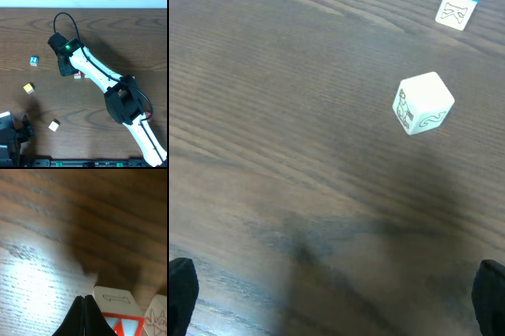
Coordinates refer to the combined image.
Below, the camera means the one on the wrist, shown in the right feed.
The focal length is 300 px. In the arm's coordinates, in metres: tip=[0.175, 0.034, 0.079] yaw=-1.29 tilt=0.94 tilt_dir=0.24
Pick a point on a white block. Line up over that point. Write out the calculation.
White block: pixel (422, 103)
Where the gripper would land: (321, 299)
Gap right in the picture ≈ 0.065 m
Gap up in the picture ≈ 0.122 m
Picture right, in the arm's axes = (cos(yaw), sin(yaw)) = (cos(-1.29), sin(-1.29)) = (0.277, -0.961)
Picture up, in the arm's axes = (-sin(yaw), cos(yaw)) = (0.961, 0.277)
Move = gap right * picture right + gap up * picture up = 0.065 * (0.277, -0.961) + 0.122 * (0.961, 0.277) = (0.135, -0.029) m
Target = tip + move = (0.175, 0.034) + (0.135, -0.029) = (0.310, 0.005) m
Distance to move = sqrt(0.135^2 + (-0.029)^2) = 0.138 m
Lined up before the move (within 0.02 m)? 0.138 >= 0.02, so no
